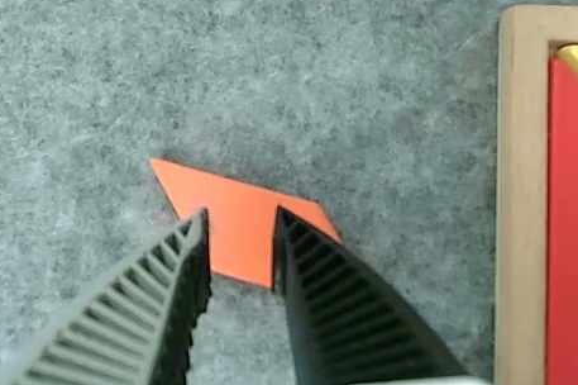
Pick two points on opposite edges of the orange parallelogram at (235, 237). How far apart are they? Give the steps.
Real span ≈ 2.4 cm
Edges: (225, 275), (250, 183)
Span in the image = √((250 - 225)² + (275 - 183)²) = 95 px
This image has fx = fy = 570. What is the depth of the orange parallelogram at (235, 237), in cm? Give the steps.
Distance from the camera = focal length · real span / span in the image = 570 · 2.4 / 95 = 14.4 cm
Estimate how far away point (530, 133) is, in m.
0.14
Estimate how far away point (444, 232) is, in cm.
14.8
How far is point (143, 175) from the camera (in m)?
0.15
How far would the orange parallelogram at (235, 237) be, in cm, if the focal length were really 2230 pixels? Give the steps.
Distance from the camera = focal length · real span / span in the image = 2230 · 2.4 / 95 = 56.3 cm
